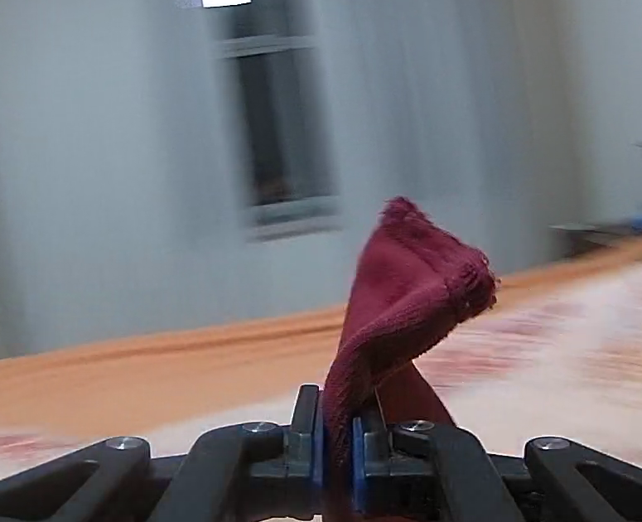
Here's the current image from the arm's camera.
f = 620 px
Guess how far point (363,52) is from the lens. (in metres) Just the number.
2.525
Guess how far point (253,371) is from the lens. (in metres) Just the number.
1.141
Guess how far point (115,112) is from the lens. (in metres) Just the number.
2.452
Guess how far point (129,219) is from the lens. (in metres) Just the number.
2.520
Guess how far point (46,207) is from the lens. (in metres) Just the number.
2.474
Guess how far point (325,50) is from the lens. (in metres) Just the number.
2.508
